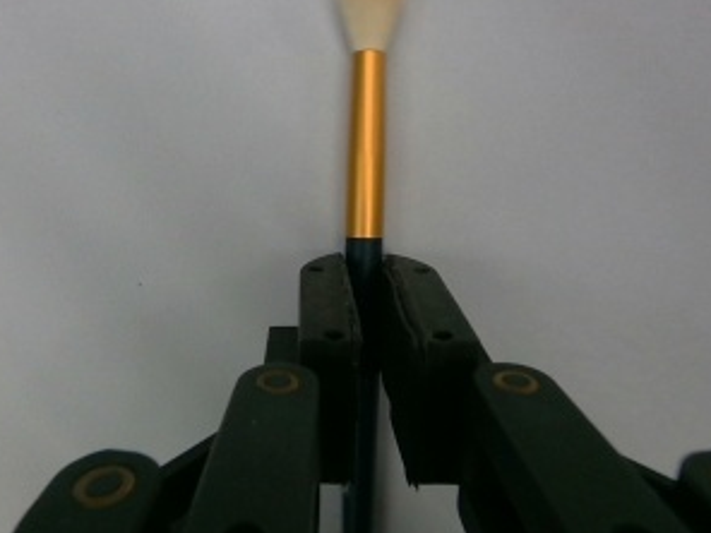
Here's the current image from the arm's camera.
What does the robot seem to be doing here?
The gripper is holding a brush by its handle over a plain pale surface.
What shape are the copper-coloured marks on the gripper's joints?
Round rings
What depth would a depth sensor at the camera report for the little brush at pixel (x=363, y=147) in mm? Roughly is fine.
Around 100 mm.
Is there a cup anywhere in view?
No, there isn't.
